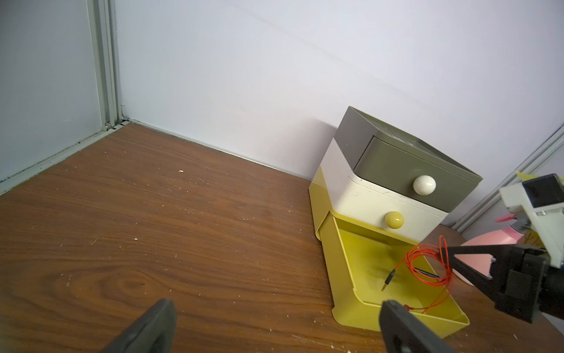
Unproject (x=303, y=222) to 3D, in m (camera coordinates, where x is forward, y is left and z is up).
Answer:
(0.419, -0.044, -0.061)

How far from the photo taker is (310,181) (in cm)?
58.4

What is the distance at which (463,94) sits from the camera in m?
0.523

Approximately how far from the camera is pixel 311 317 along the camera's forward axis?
26.7cm

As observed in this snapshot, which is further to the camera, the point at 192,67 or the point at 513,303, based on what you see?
the point at 192,67

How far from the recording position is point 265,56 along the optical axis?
17.93 inches

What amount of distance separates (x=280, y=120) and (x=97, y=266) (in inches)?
17.85

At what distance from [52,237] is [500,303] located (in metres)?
0.510

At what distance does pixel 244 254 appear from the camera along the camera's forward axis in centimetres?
30.4

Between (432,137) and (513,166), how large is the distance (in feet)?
1.108

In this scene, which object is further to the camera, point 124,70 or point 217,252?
point 124,70

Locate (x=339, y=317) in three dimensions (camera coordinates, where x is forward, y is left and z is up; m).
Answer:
(0.273, -0.078, -0.161)

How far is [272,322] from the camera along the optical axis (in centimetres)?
24.3

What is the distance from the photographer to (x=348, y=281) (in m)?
0.268

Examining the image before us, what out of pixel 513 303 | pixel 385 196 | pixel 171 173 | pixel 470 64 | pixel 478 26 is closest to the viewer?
pixel 513 303

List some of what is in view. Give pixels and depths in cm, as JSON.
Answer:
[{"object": "jack plug", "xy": [389, 279], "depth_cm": 35.0}]

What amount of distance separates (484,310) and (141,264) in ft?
2.130

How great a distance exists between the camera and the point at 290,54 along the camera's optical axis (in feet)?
1.491
